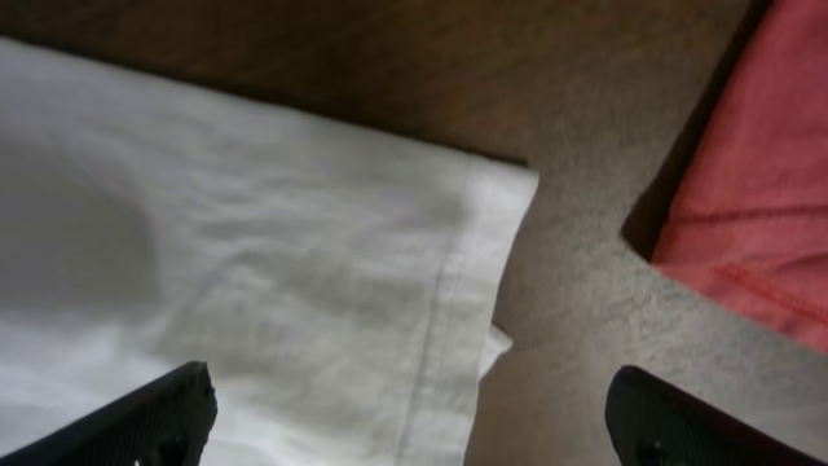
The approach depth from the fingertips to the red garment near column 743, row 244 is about 0.046 m.
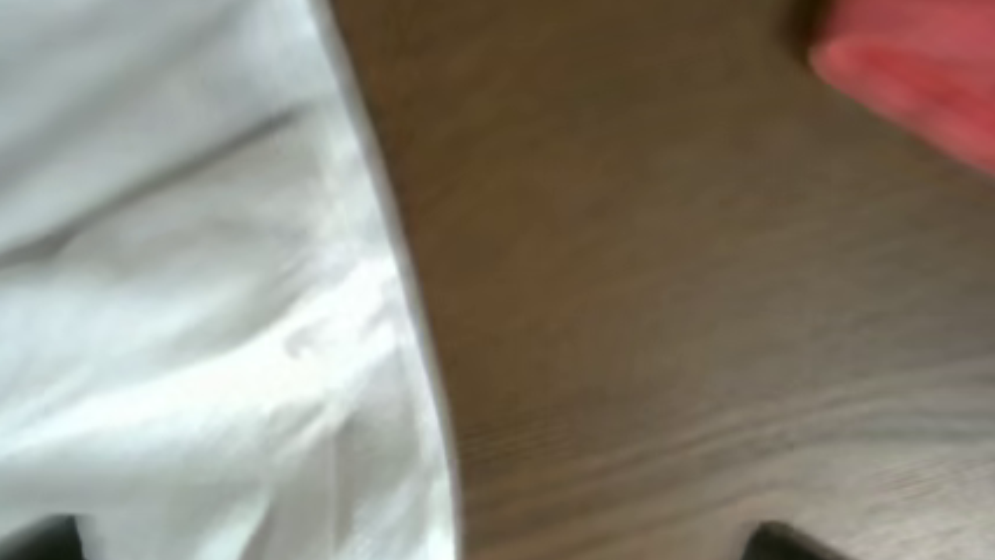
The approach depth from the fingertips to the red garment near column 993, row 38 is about 0.121 m.
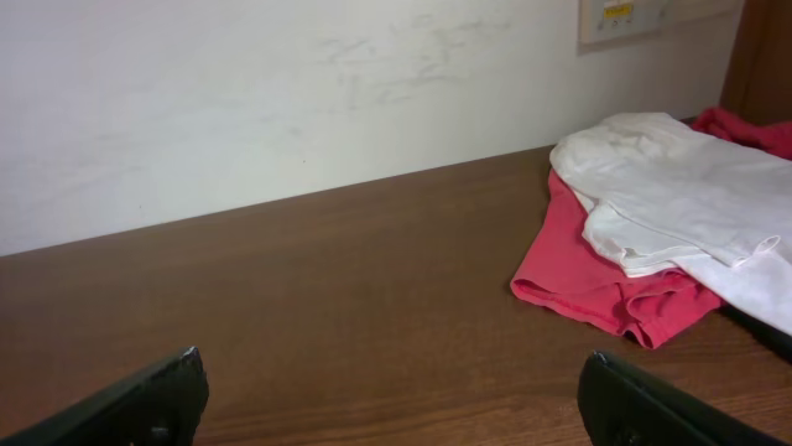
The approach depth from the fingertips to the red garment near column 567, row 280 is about 0.226 m.
